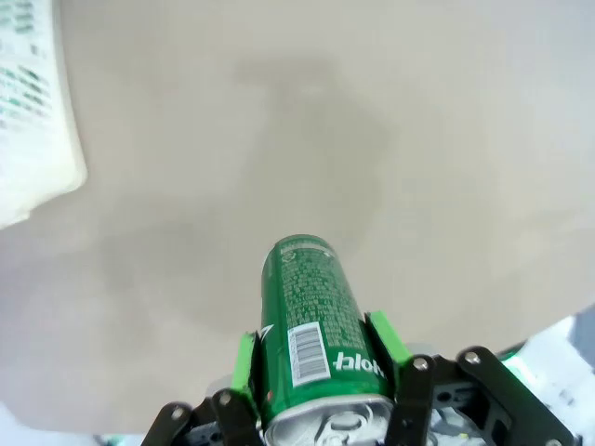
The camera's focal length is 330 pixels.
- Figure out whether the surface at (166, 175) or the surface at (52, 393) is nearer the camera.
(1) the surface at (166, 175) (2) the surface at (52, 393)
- 1
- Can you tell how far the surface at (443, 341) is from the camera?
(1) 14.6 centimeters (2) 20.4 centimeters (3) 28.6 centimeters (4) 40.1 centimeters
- 4
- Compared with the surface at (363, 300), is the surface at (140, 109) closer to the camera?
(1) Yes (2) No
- 1
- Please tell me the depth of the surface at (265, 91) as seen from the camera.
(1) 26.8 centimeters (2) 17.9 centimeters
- 1
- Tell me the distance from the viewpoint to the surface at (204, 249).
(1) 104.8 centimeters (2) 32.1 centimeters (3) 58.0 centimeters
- 2
